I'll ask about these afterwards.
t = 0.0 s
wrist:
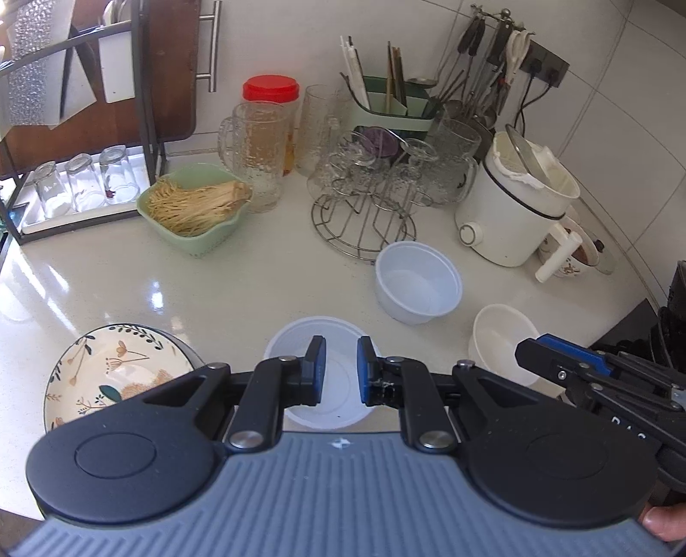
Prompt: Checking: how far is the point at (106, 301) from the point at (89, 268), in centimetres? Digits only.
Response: 7.1

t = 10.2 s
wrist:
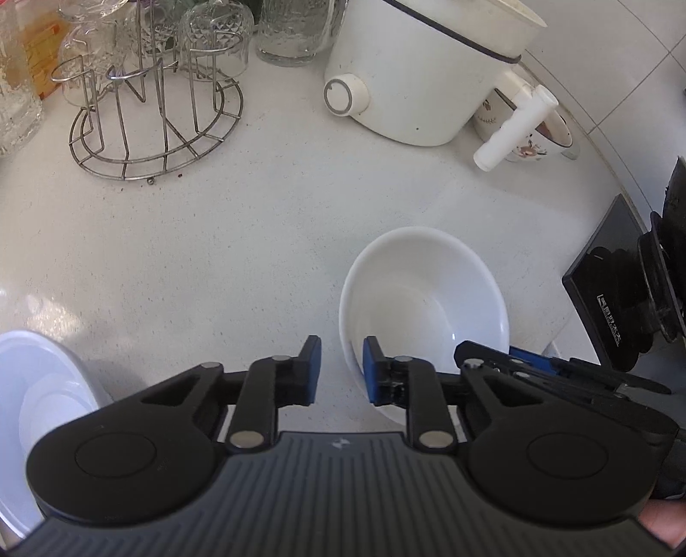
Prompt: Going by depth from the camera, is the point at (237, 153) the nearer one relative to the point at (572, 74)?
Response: Yes

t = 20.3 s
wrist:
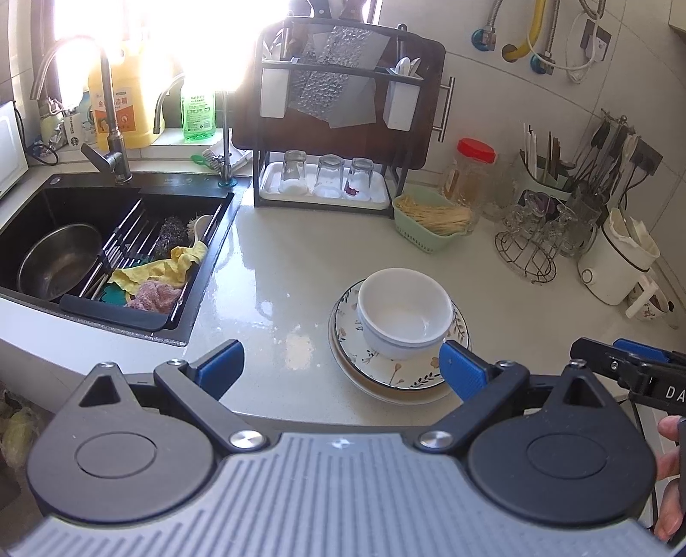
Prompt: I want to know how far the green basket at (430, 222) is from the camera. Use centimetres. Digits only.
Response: 57.5

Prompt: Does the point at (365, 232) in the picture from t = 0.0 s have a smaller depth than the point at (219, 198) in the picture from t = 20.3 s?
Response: Yes

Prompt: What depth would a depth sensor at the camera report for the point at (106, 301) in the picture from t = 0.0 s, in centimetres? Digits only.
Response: 32.5

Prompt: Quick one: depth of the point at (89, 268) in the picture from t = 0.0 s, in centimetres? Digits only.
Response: 34.3

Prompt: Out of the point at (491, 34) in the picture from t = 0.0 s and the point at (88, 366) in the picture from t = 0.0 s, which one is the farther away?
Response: point at (491, 34) in the picture from t = 0.0 s

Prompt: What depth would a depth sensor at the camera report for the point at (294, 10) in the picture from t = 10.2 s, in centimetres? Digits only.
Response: 23.3

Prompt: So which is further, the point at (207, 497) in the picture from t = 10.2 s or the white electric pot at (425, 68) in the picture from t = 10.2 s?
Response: white electric pot at (425, 68) in the picture from t = 10.2 s

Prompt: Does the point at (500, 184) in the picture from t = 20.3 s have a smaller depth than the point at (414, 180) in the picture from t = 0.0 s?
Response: No

